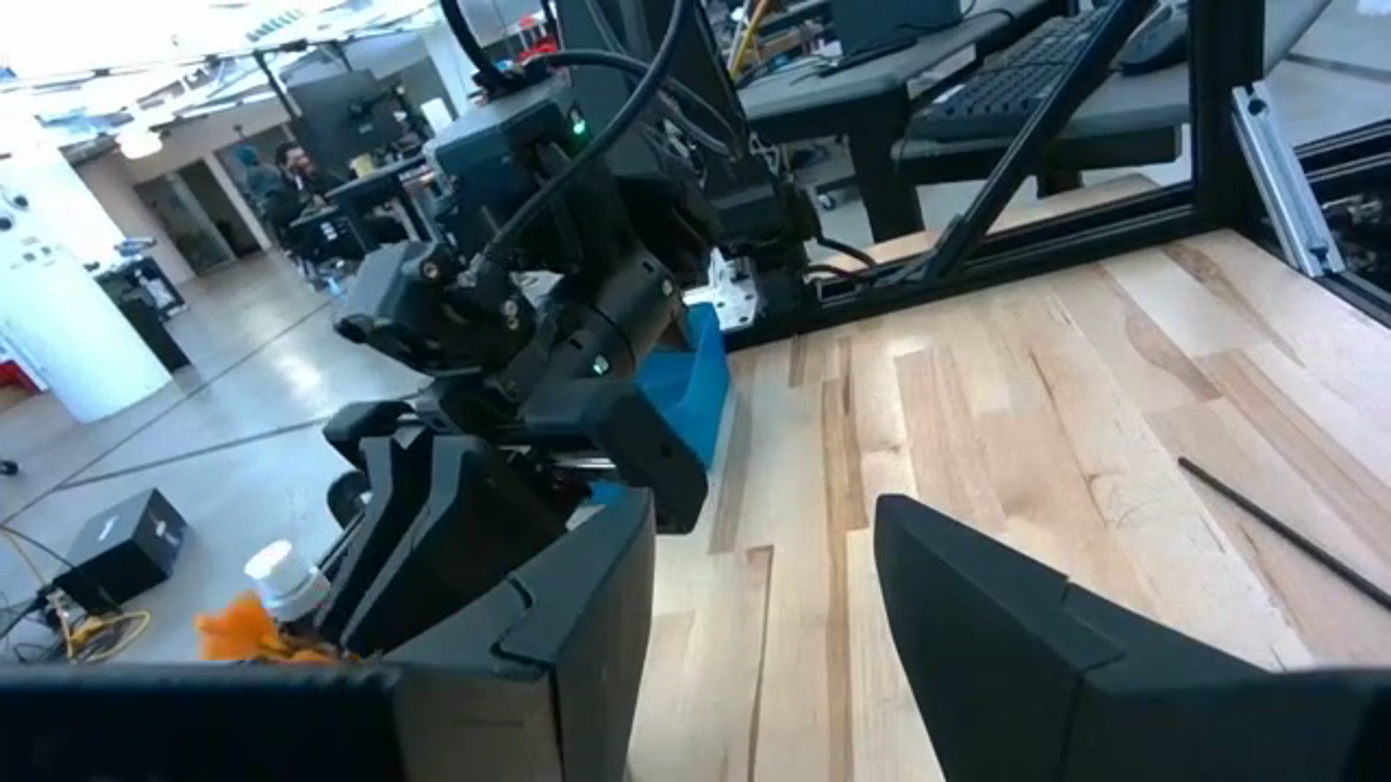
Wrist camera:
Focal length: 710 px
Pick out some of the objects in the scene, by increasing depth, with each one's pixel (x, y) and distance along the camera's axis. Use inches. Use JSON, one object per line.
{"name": "thin black rod", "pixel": [1089, 70], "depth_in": 20.2}
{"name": "gray desk", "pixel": [1124, 122], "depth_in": 26.8}
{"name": "black computer mouse", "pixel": [1159, 42], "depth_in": 29.0}
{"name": "black keyboard", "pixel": [1000, 96], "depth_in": 29.7}
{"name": "gray desk", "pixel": [868, 103], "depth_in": 33.8}
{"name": "black box", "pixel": [129, 548], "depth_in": 101.7}
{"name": "black office chair", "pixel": [322, 242], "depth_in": 163.8}

